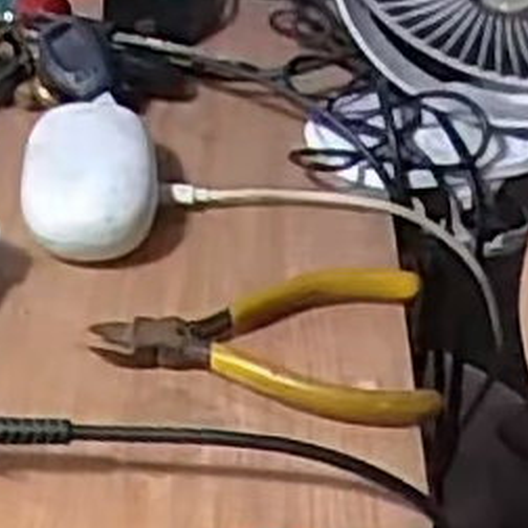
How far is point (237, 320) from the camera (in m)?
0.440
